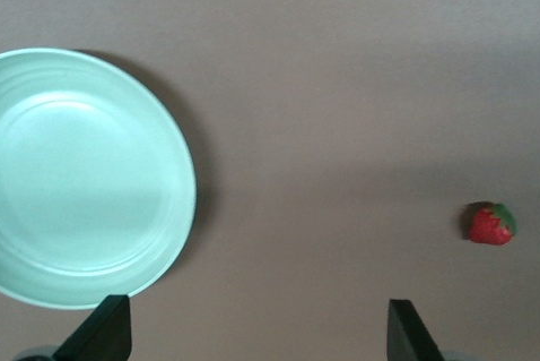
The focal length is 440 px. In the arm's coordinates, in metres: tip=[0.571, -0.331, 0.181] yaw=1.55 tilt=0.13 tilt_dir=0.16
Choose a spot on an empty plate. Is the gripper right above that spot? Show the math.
Empty plate: at (58, 174)
Spot straight below the gripper: (268, 186)
Offset right in the image: about -0.162 m
Offset up in the image: about 0.015 m
Image right, in the arm's axes = (cos(yaw), sin(yaw)) = (cos(1.55), sin(1.55)) = (0.021, 1.000)
Image up, in the arm's axes = (-sin(yaw), cos(yaw)) = (-1.000, 0.021)
Move = offset right * image right + offset up * image up = -0.162 * (0.021, 1.000) + 0.015 * (-1.000, 0.021) = (-0.018, -0.162) m
New position = tip + move = (0.571, -0.331) + (-0.018, -0.162) = (0.553, -0.493) m
Distance to move = sqrt((-0.018)^2 + (-0.162)^2) = 0.163 m
Lined up (within 0.02 m)? 0.163 >= 0.02, so no
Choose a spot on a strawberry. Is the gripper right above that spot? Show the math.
Strawberry: at (490, 222)
Spot straight below the gripper: (268, 186)
Offset right in the image: about 0.170 m
Offset up in the image: about -0.026 m
Image right, in the arm's axes = (cos(yaw), sin(yaw)) = (cos(1.55), sin(1.55)) = (0.021, 1.000)
Image up, in the arm's axes = (-sin(yaw), cos(yaw)) = (-1.000, 0.021)
Move = offset right * image right + offset up * image up = 0.170 * (0.021, 1.000) + (-0.026) * (-1.000, 0.021) = (0.030, 0.169) m
New position = tip + move = (0.571, -0.331) + (0.030, 0.169) = (0.601, -0.162) m
Distance to move = sqrt(0.030^2 + 0.169^2) = 0.172 m
Lined up (within 0.02 m)? 0.172 >= 0.02, so no
